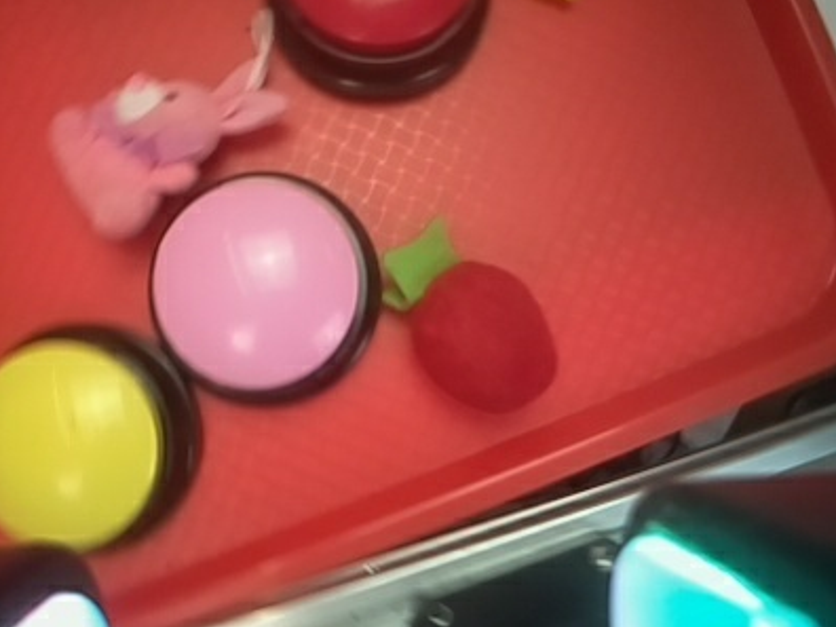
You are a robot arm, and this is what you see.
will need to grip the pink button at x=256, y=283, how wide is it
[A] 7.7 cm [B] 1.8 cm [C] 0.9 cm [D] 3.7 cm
[A] 7.7 cm
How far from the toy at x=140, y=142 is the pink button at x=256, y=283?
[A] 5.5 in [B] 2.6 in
[B] 2.6 in
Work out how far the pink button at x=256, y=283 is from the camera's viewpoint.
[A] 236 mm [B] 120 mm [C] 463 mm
[A] 236 mm
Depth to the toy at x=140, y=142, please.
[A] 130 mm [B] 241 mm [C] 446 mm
[B] 241 mm
